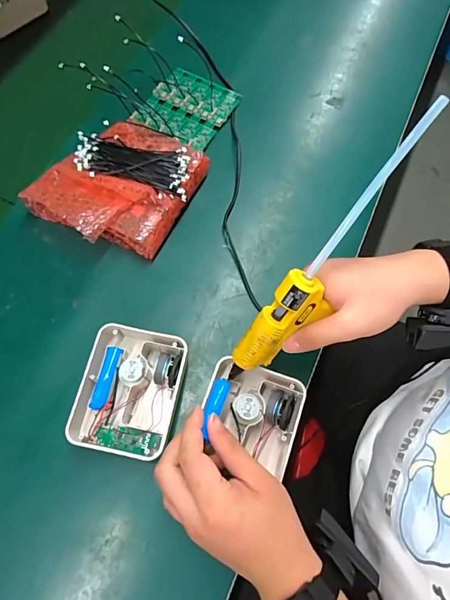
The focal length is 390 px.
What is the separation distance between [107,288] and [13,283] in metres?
0.115

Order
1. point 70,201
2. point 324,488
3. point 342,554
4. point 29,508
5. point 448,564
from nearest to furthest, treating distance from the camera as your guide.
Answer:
point 448,564 < point 342,554 < point 29,508 < point 70,201 < point 324,488

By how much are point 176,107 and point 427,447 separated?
0.552 metres

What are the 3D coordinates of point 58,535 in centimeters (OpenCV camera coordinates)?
(-16.6, 23.5, 39.0)

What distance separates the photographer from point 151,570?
0.385 meters

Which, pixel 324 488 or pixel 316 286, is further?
pixel 324 488

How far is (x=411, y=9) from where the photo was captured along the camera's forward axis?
726 mm

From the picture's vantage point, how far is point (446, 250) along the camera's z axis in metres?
0.372

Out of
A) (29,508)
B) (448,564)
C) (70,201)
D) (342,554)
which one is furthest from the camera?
(70,201)

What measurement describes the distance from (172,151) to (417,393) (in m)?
0.432

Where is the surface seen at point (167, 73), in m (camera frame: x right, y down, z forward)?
(-0.083, -0.327, 0.566)

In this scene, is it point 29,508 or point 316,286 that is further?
point 29,508

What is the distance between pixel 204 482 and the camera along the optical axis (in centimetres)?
31.2

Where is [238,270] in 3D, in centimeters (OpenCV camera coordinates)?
(1.8, -3.8, 50.9)

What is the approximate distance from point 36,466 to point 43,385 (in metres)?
0.086

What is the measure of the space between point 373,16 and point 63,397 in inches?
31.91

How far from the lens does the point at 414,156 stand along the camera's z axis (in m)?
1.711

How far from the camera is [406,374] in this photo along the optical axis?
52.5 cm

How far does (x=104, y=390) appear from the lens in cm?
41.2

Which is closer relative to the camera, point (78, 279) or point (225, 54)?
point (78, 279)

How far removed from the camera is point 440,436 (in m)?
0.372

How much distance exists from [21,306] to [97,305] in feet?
0.298

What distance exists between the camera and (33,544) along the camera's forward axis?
0.382 m
